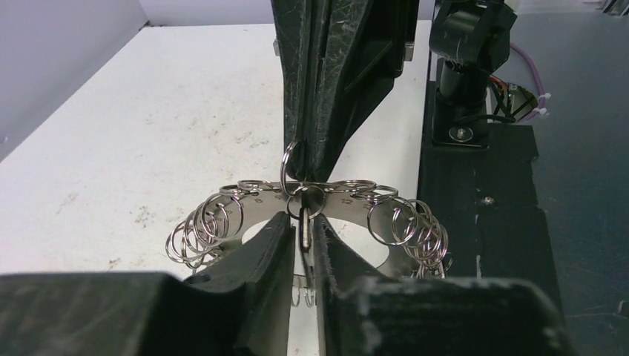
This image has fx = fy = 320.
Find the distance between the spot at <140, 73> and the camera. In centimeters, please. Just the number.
67.8
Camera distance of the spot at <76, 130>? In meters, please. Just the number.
0.584
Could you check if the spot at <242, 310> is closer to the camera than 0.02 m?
no
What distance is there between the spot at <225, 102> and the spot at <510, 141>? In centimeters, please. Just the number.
44.7
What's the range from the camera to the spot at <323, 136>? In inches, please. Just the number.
5.1
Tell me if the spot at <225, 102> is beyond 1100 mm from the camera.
no
